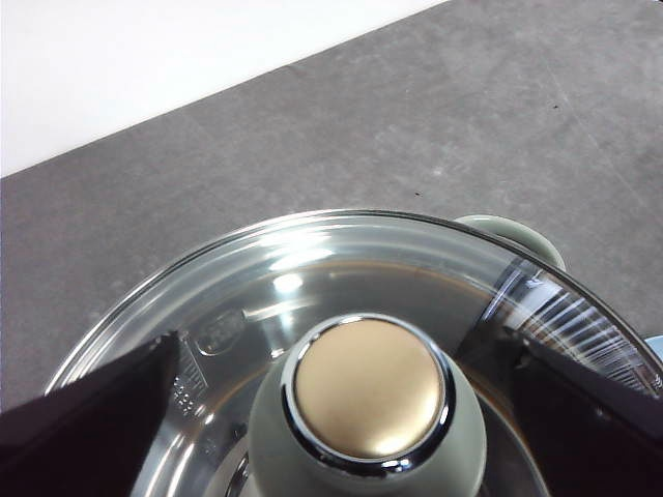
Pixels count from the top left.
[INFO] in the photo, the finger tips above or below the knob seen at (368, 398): above
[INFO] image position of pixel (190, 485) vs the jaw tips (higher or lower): lower
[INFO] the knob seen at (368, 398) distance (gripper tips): 17 millimetres
